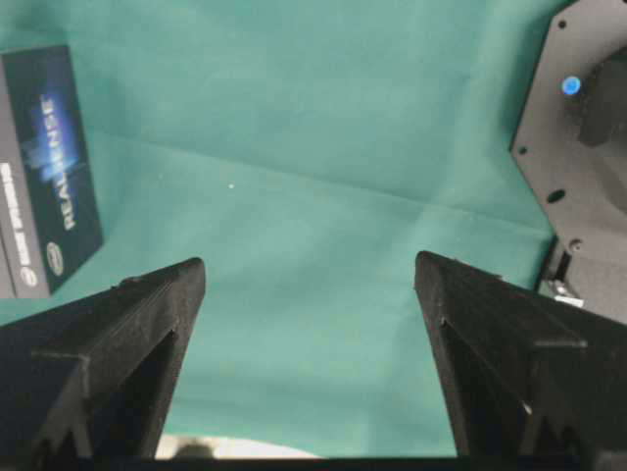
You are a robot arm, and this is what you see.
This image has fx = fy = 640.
Question: What's the camera's distance to the point at (x=176, y=82)? Give it in cm.
Answer: 42.8 cm

Question: i need the depth for the point at (x=575, y=128)
Give it in cm.
Answer: 39.7 cm

Question: distance from camera to the point at (x=488, y=170)? Give it in cm.
Answer: 43.3 cm

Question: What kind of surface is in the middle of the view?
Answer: It is a plain green surface that looks like cloth, with a faint crease running across it.

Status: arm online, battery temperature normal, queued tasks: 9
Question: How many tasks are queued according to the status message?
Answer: 9 tasks

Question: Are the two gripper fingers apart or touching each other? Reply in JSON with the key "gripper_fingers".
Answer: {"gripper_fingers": "apart"}

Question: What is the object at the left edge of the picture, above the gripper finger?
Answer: It is a RealSense product box, dark on top with a grey side.

Question: From this vantage point, how far off is the point at (x=311, y=235)? Give it in cm.
Answer: 45.9 cm

